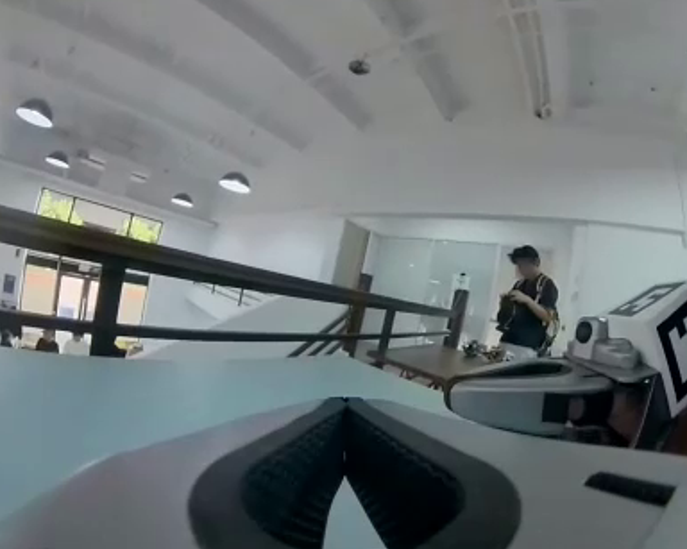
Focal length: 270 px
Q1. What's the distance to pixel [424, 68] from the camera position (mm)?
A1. About 2510 mm from the camera.

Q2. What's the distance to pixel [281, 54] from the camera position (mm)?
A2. About 2719 mm from the camera.

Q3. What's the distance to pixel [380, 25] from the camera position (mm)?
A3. About 2210 mm from the camera.

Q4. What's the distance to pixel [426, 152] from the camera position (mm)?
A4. About 3396 mm from the camera.

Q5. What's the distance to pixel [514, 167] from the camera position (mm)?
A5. About 2685 mm from the camera.

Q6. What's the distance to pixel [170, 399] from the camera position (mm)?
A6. About 437 mm from the camera.

